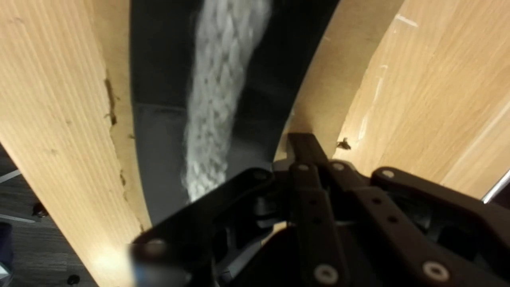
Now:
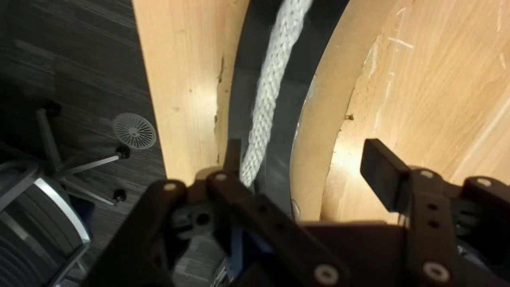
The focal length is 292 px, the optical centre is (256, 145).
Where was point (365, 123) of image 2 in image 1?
[346, 135]
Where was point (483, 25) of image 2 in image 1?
out of view
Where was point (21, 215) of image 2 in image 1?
out of view
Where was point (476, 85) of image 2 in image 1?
[489, 71]
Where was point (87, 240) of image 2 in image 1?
[3, 275]
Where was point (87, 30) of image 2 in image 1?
out of view
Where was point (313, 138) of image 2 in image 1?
hidden
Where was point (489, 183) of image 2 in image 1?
on the gripper
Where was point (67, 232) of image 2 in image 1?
out of view
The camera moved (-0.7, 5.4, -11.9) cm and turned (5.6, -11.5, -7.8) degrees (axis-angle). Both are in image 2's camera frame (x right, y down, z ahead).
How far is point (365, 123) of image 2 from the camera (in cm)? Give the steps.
Match in image 1: (346, 135)
Lens distortion: small
Without the rotation = (346, 135) rotated by (-5.6, 11.5, 7.8) degrees = (414, 182)
Shift in y = 182 - 123 = 59 px
Pixels from centre = 182 - 145 = 37 px
Depth = (focal length × move down - pixels from centre × move ahead) / shift = (292 × 5.4 - 37 × (-11.9)) / 59 = (1576.8 - (-440.3)) / 59 = 2017.1 / 59 = 34.2 cm
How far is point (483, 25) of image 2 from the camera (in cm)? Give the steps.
Match in image 1: out of view, so can't triangulate
Depth ≈ 26.9 cm
